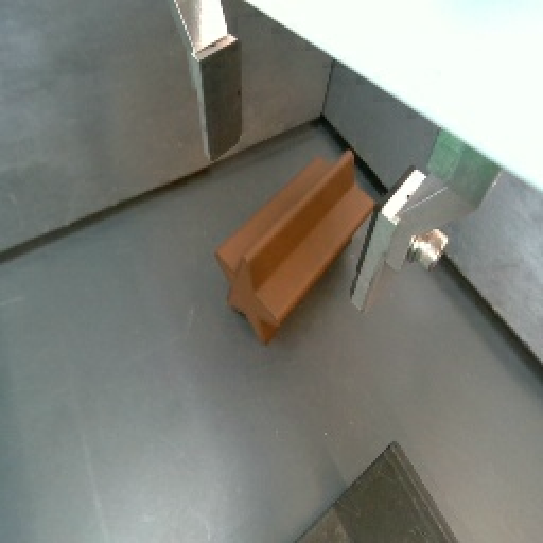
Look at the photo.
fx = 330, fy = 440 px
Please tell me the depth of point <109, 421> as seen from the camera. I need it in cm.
Approx. 18.4cm
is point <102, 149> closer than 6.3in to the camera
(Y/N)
N
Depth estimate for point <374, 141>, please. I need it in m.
Approx. 0.283m
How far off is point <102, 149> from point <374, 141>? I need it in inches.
Approx. 8.5in
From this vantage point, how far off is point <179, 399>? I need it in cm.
Approx. 19.2cm
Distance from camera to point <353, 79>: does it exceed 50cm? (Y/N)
N
